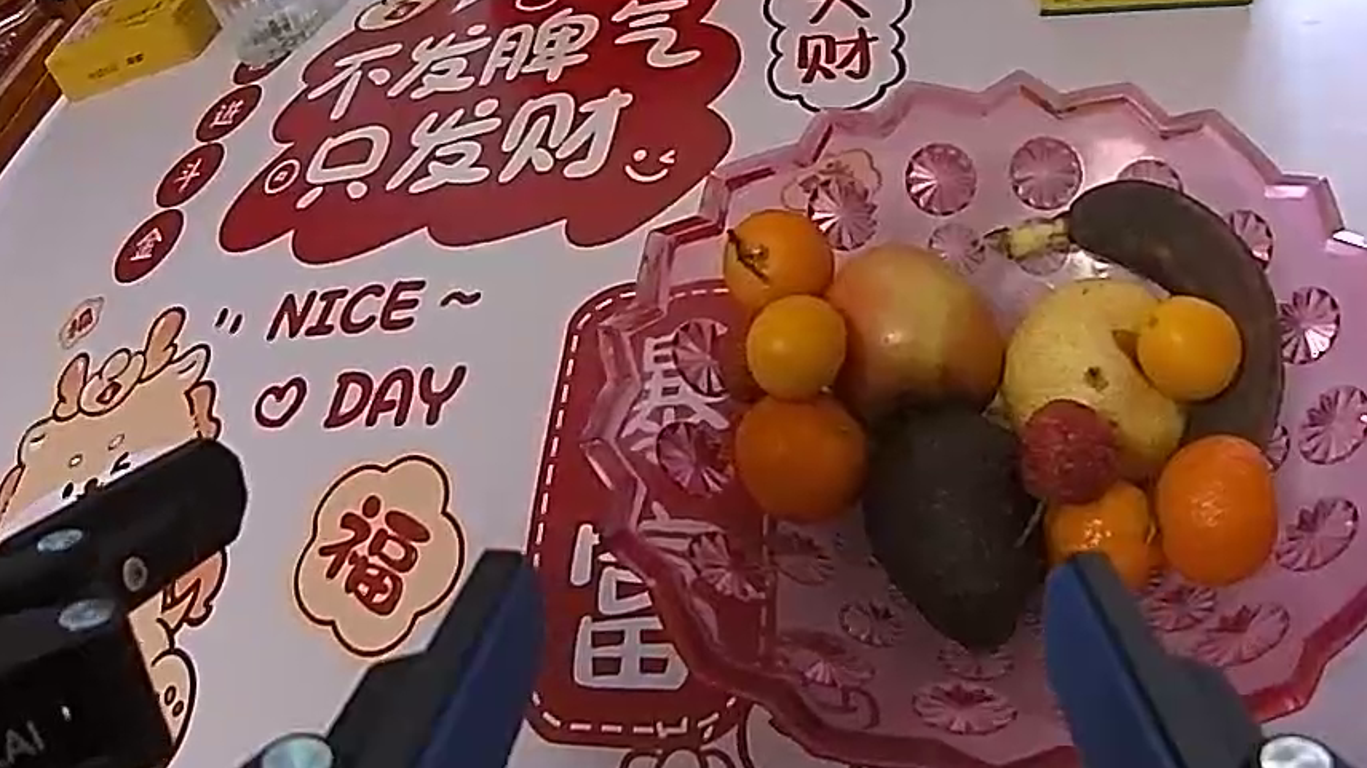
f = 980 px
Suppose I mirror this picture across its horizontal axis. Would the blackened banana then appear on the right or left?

right

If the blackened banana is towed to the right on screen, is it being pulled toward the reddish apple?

no

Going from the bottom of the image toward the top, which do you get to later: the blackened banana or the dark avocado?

the blackened banana

